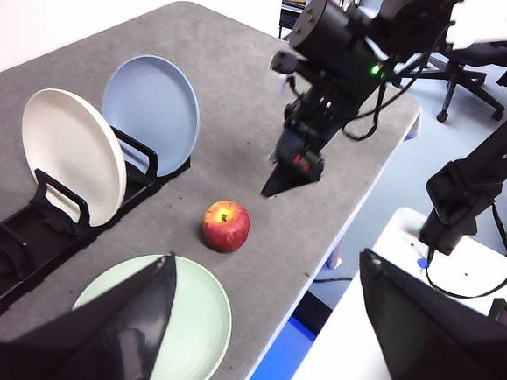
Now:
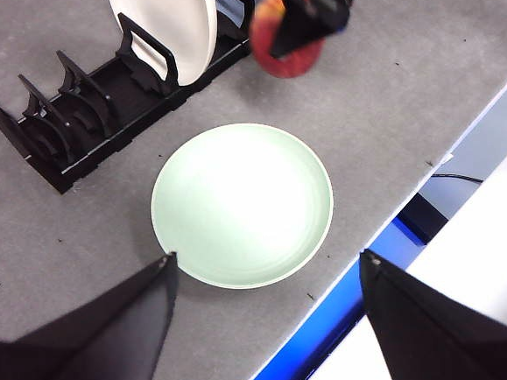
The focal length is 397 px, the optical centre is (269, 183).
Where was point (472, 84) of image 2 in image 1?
[331, 209]
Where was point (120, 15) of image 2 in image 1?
[37, 170]
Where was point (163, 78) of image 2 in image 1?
[75, 221]
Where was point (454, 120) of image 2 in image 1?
[321, 238]
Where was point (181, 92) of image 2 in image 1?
[92, 231]
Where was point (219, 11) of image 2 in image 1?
[127, 162]
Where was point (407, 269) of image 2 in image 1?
[297, 368]
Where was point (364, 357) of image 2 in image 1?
out of view
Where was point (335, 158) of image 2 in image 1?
[232, 277]
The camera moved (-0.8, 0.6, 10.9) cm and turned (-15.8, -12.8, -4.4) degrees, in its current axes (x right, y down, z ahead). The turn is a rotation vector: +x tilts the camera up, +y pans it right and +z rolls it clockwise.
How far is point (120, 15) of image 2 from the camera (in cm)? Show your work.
In image 1: (37, 170)
Lens distortion: small
With the camera's turn undone = (37, 170) rotated by (15.8, 12.8, 4.4) degrees = (141, 49)
Shift in y = 49 - 15 = 34 px
Pixels from centre = 49 - 183 = -134 px
Depth = (focal length * move down - pixels from centre * move ahead) / shift = (397 * 0.6 - (-134) * 10.9) / 34 = (238.2 - (-1460.6)) / 34 = 1698.8 / 34 = 50.0 cm
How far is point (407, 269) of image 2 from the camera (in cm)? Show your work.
In image 1: (297, 368)
Lens distortion: small
With the camera's turn undone = (297, 368) rotated by (15.8, 12.8, 4.4) degrees = (373, 256)
Shift in x = 373 - 407 = -34 px
Pixels from centre = 373 - 269 = 104 px
Depth = (focal length * move right - pixels from centre * move ahead) / shift = (397 * (-0.8) - 104 * 10.9) / (-34) = (-317.6 - 1133.6) / (-34) = -1451.2 / (-34) = 42.7 cm
